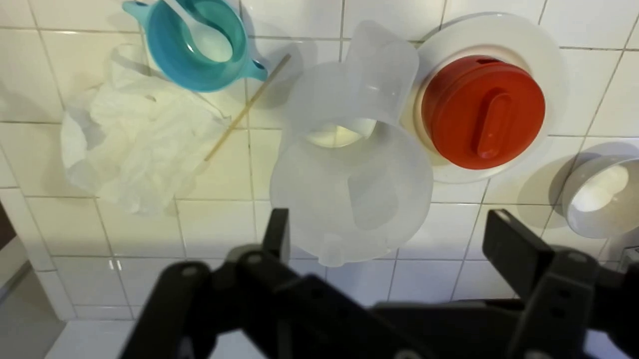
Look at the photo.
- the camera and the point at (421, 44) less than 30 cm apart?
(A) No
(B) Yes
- (A) No
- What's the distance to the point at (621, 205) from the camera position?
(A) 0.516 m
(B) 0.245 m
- (A) 0.516 m
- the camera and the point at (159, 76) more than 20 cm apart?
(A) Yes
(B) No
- (A) Yes
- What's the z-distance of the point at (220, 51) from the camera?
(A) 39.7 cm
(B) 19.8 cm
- (A) 39.7 cm
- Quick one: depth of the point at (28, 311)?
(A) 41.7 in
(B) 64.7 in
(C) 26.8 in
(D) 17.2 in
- (C) 26.8 in
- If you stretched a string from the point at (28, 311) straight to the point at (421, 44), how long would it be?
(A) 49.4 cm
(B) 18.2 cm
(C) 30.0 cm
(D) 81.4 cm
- (D) 81.4 cm
